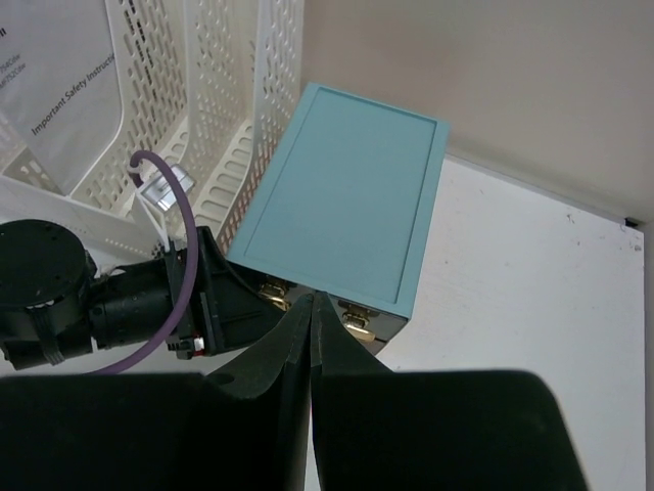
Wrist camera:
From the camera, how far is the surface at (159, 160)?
About 31.5 centimeters
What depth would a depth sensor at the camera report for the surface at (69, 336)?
About 26.5 centimeters
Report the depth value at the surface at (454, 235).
About 54.0 centimeters
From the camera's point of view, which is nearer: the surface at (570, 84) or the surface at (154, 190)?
The surface at (154, 190)
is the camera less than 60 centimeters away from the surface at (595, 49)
Yes
